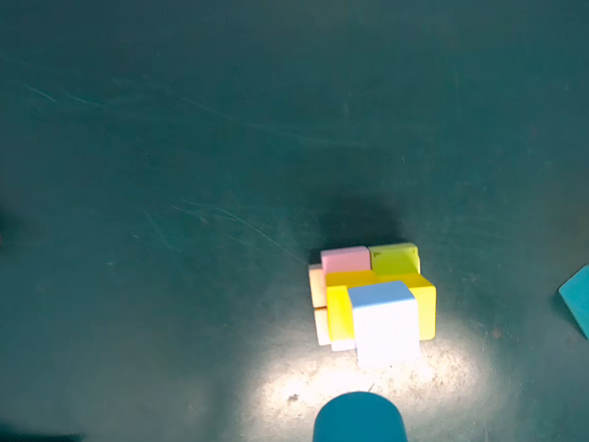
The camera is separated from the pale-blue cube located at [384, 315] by 155 mm.
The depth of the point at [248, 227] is 240 mm.
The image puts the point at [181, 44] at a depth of 231 mm.
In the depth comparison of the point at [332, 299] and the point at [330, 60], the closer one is the point at [332, 299].
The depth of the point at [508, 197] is 229 mm.
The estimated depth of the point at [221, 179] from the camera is 237 mm.
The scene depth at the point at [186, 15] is 229 mm.
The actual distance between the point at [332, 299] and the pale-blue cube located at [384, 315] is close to 41 mm.
